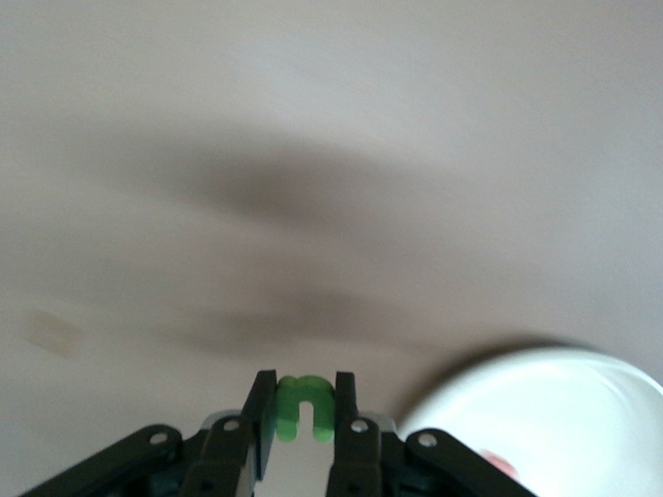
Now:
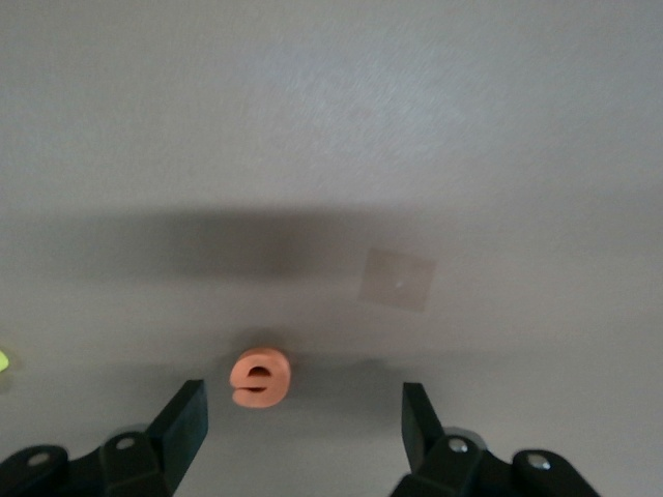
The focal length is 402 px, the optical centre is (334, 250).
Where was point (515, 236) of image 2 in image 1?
[138, 323]
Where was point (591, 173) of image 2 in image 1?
[199, 297]
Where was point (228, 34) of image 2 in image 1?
out of view
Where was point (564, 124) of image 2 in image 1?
[182, 259]
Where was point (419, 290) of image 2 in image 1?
[62, 340]
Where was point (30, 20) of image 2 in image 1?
out of view
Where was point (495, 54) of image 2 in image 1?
[137, 198]
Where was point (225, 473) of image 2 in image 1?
out of view
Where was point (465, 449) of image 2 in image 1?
on the gripper
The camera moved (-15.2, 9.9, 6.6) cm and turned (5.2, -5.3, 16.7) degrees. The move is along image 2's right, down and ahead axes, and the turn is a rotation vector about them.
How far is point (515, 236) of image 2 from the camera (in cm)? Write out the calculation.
In image 1: (138, 323)
Lens distortion: small
Corrected for the turn = (138, 323) rotated by (-5.2, 5.3, -16.7) degrees = (211, 405)
Parallax in x = 211 - 515 = -304 px
Pixels from centre = 211 - 334 = -123 px
Depth = (focal length · move right - pixels from centre · move ahead) / parallax = (402 · (-15.2) - (-123) · 6.6) / (-304) = (-6110.4 - (-811.8)) / (-304) = -5298.6 / (-304) = 17.4 cm
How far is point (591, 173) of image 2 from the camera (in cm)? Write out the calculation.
In image 1: (199, 297)
Lens distortion: small
Corrected for the turn = (199, 297) rotated by (-5.2, 5.3, -16.7) degrees = (261, 364)
Parallax in x = 261 - 591 = -330 px
Pixels from centre = 261 - 334 = -73 px
Depth = (focal length · move right - pixels from centre · move ahead) / parallax = (402 · (-15.2) - (-73) · 6.6) / (-330) = (-6110.4 - (-481.8)) / (-330) = -5628.6 / (-330) = 17.1 cm
